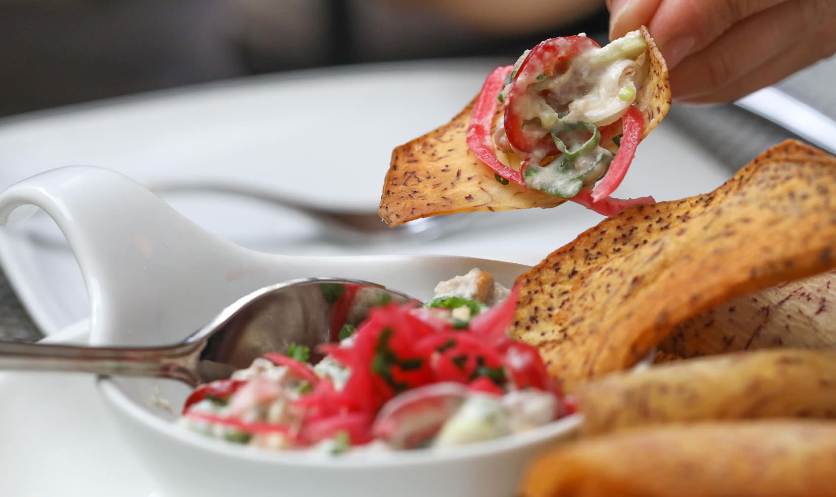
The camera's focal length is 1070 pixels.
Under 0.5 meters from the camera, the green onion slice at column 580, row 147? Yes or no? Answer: Yes.
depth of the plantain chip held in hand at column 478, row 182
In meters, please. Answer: 0.307
